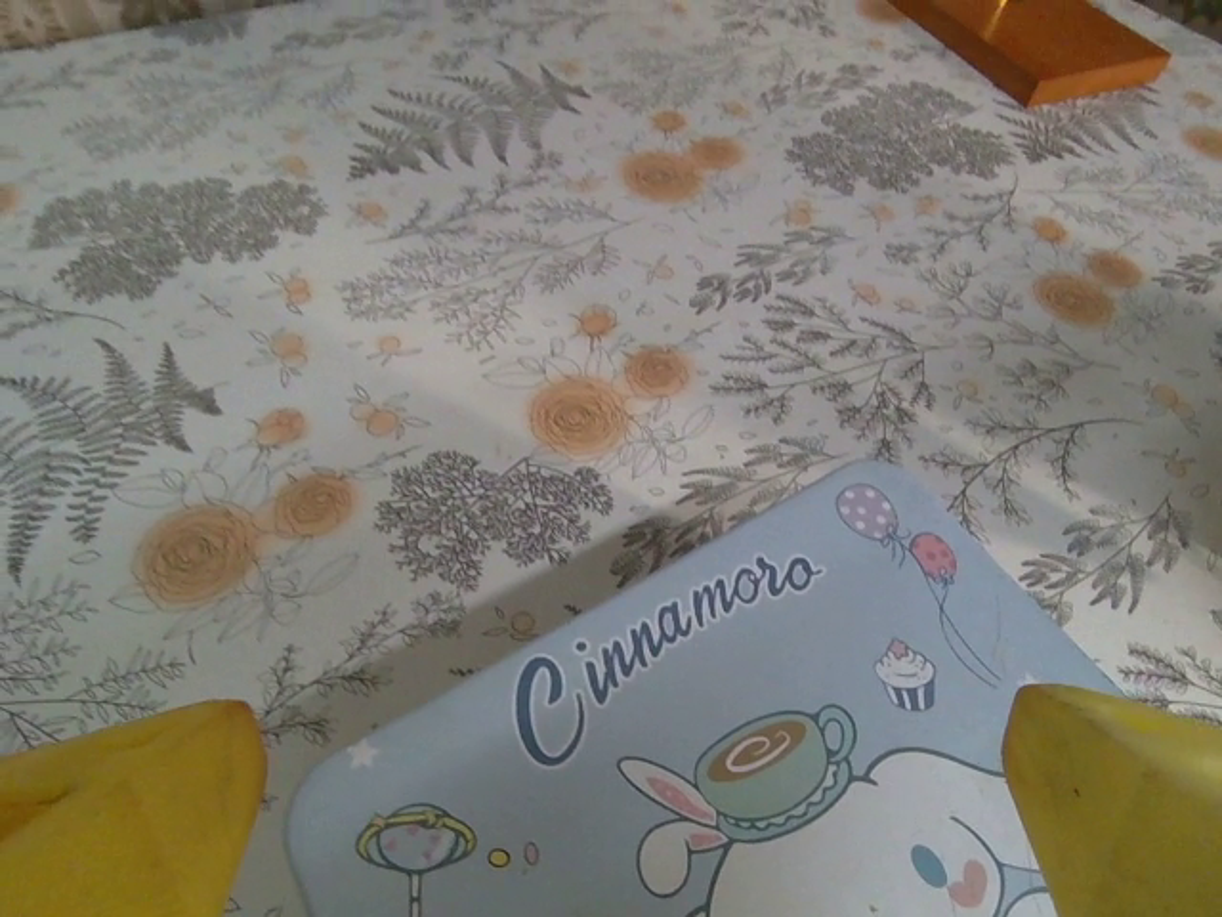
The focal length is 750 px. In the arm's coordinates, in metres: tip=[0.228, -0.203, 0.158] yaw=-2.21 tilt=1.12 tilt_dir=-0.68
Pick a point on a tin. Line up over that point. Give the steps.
Tin: at (764, 669)
Going straight down, the gripper lands at: (603, 842)
Gap right in the image ≈ 0.036 m
Gap up in the image ≈ 0.035 m
Image right, in the arm's axes = (cos(yaw), sin(yaw)) = (cos(-2.21), sin(-2.21)) = (-0.597, -0.803)
Image up, in the arm's axes = (-sin(yaw), cos(yaw)) = (0.803, -0.597)
Move = gap right * image right + gap up * image up = 0.036 * (-0.597, -0.803) + 0.035 * (0.803, -0.597) = (0.007, -0.050) m
New position = tip + move = (0.228, -0.203) + (0.007, -0.050) = (0.235, -0.253) m
Length of the move = sqrt(0.007^2 + (-0.050)^2) = 0.050 m
Lined up already (within 0.02 m)? 0.050 >= 0.02, so no
